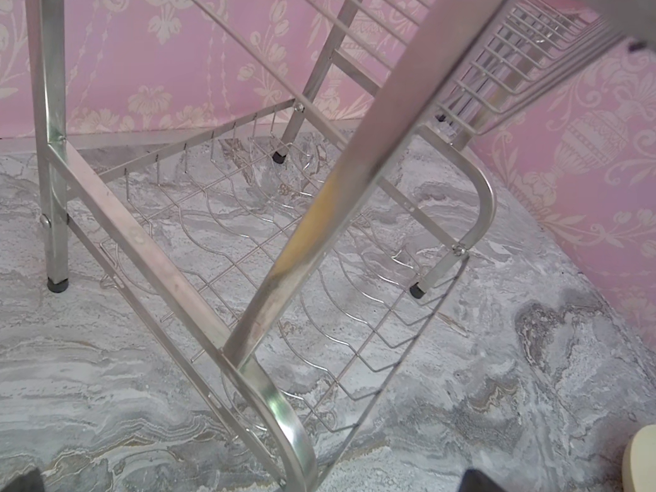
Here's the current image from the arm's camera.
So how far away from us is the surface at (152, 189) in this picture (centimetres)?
42.4 cm
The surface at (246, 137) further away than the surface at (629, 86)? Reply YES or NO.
NO
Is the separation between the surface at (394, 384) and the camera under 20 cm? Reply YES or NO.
NO
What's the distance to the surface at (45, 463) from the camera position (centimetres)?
25.0 cm
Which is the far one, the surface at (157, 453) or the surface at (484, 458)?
The surface at (484, 458)
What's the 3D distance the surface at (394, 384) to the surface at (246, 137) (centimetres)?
33.2 cm
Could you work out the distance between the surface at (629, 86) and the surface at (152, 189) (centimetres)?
69.1 cm
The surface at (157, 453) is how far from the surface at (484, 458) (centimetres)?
30.6 cm
